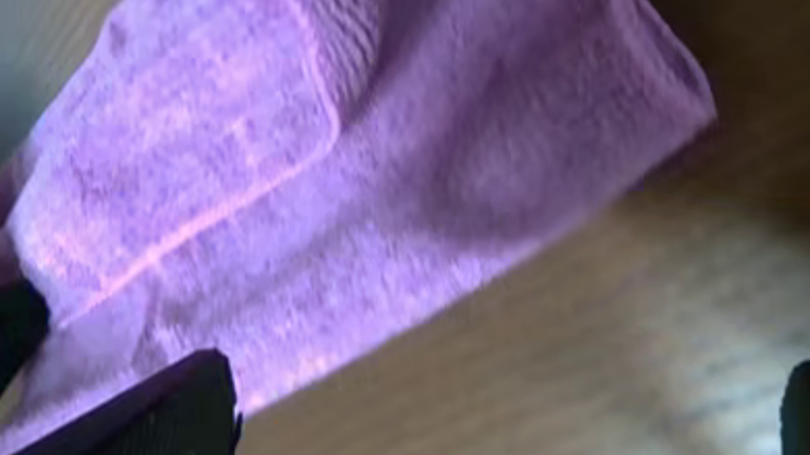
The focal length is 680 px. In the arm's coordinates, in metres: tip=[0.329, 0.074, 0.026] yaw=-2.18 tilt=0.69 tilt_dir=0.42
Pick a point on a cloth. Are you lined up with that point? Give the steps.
Cloth: pixel (389, 79)
Spot straight below the gripper: (624, 334)
Error right in the picture ≈ -0.052 m
Error up in the picture ≈ 0.048 m
Picture right, in the arm's axes = (cos(yaw), sin(yaw)) = (cos(-2.18), sin(-2.18)) = (-0.572, -0.820)
Picture up, in the arm's axes = (-sin(yaw), cos(yaw)) = (0.820, -0.572)
Move = error right × picture right + error up × picture up = -0.052 × (-0.572, -0.820) + 0.048 × (0.820, -0.572) = (0.069, 0.015) m
New position = tip + move = (0.329, 0.074) + (0.069, 0.015) = (0.398, 0.089) m
Length of the move = √(0.069² + 0.015²) = 0.071 m
Lined up (within 0.02 m)? 0.071 ≥ 0.02, so no
